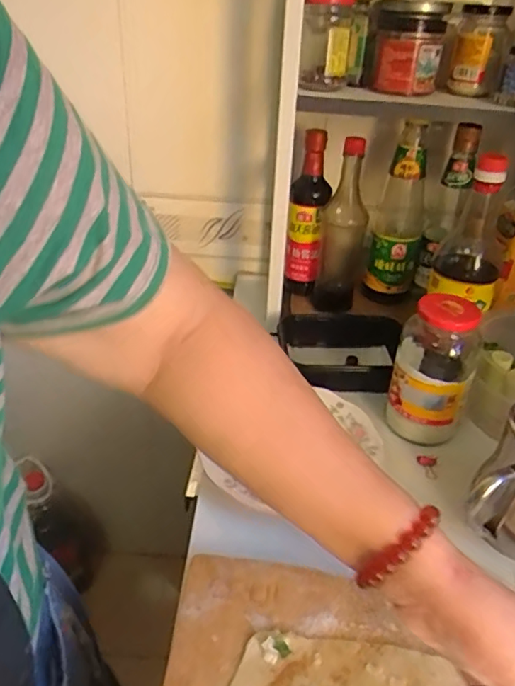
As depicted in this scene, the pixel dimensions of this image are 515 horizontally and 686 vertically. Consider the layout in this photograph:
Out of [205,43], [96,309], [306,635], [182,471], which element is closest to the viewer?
[96,309]

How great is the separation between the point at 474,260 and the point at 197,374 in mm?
501

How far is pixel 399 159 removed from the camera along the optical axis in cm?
79.4

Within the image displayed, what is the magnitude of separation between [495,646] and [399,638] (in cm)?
16.6

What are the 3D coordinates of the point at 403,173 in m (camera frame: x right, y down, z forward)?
(0.204, -0.237, 0.791)

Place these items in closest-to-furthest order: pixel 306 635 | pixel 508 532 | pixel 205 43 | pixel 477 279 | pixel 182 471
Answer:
pixel 306 635, pixel 508 532, pixel 477 279, pixel 205 43, pixel 182 471

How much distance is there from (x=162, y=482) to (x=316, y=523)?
3.085 feet

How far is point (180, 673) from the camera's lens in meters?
0.431

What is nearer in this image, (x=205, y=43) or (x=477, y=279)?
(x=477, y=279)

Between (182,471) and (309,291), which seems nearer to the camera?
(309,291)

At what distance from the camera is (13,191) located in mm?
236

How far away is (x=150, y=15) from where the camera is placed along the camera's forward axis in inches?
31.60

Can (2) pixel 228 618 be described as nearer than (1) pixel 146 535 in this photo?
Yes

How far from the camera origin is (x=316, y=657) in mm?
438

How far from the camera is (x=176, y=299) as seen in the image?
0.349 m

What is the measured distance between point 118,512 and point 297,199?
0.868 meters

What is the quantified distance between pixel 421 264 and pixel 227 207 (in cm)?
32.5

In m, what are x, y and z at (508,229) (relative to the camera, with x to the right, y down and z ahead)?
(0.338, -0.153, 0.764)

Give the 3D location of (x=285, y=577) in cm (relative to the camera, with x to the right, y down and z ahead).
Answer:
(2.4, 20.5, 49.8)

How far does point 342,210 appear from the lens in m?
0.784

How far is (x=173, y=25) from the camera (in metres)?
0.813

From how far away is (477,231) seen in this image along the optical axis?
28.85 inches

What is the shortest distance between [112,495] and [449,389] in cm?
92.4
